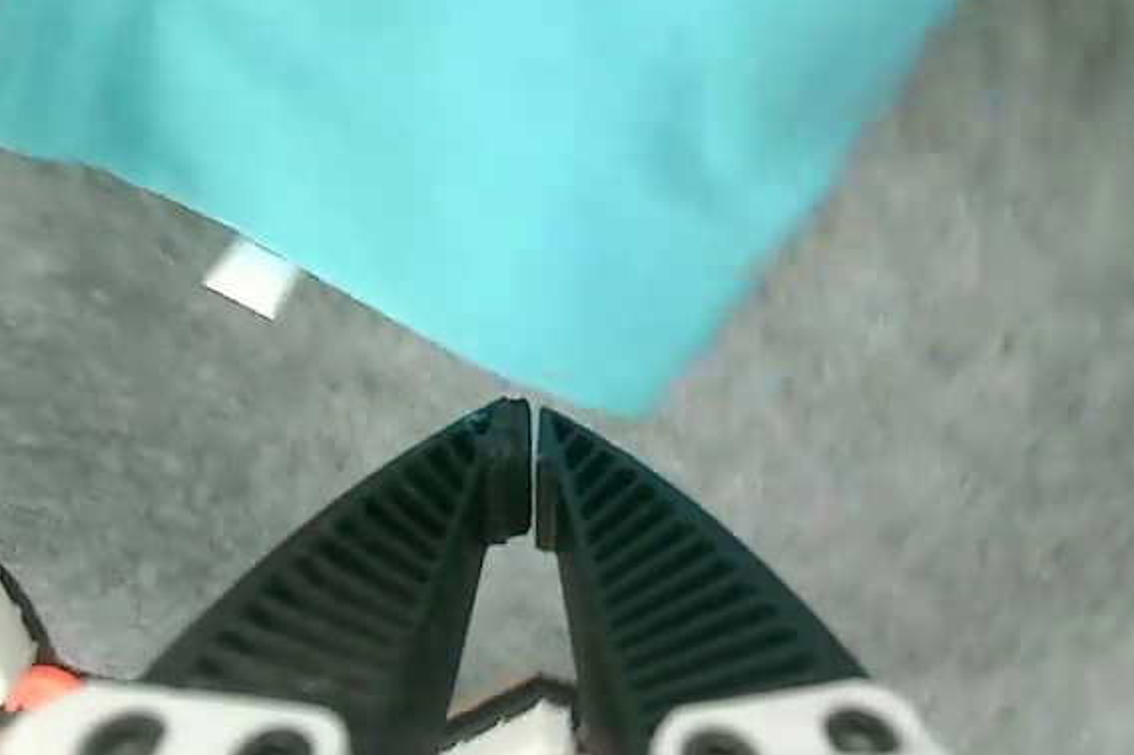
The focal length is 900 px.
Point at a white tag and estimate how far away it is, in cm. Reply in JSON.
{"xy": [250, 277], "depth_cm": 21.4}
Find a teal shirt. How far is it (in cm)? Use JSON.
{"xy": [493, 64], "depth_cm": 19.3}
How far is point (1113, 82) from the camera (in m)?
0.19
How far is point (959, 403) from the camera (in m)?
0.23
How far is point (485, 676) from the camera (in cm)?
26.9
